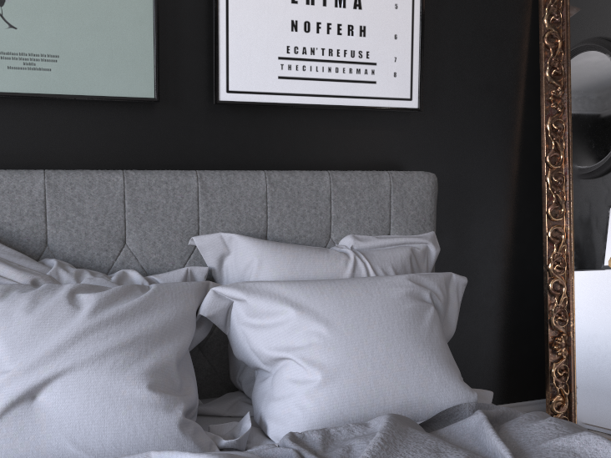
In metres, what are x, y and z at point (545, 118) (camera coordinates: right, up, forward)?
(0.95, 0.44, 2.91)

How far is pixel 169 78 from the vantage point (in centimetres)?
248

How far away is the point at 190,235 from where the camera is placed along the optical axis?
237cm

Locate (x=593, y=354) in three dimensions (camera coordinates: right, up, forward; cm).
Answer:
(118, -51, 301)

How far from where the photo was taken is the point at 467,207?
9.60ft

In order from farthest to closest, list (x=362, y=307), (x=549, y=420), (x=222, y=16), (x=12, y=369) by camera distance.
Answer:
(x=222, y=16) > (x=362, y=307) > (x=549, y=420) > (x=12, y=369)

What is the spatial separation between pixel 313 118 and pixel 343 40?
29cm

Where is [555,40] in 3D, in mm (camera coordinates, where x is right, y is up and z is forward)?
(994, 750, 2930)

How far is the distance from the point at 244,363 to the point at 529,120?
1.62 m

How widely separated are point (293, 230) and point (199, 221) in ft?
1.04

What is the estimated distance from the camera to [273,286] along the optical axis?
6.87 feet

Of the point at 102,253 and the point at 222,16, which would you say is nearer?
the point at 102,253

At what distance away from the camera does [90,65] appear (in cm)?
234

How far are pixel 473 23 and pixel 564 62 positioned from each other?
1.33ft

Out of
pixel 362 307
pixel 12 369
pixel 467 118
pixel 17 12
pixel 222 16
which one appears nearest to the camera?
pixel 12 369

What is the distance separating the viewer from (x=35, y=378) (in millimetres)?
1688

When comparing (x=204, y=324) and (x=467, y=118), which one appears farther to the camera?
(x=467, y=118)

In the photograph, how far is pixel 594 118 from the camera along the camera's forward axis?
3003 millimetres

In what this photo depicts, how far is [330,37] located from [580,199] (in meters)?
1.22

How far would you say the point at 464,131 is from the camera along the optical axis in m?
2.89

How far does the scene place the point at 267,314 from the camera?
80.2 inches

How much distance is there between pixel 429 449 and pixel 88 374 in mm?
798

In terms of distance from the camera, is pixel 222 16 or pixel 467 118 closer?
pixel 222 16
